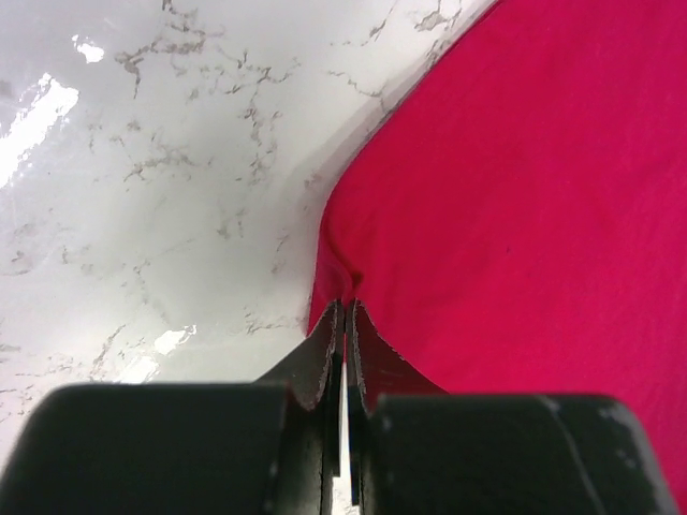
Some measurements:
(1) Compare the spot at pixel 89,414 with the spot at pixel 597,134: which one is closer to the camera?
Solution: the spot at pixel 89,414
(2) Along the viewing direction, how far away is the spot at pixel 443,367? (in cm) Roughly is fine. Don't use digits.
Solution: twenty-one centimetres
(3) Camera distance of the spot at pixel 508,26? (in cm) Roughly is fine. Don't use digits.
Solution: sixteen centimetres
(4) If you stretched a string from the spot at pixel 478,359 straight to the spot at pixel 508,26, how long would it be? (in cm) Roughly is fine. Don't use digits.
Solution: fifteen centimetres
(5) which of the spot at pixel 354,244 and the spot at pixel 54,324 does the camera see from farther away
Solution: the spot at pixel 354,244
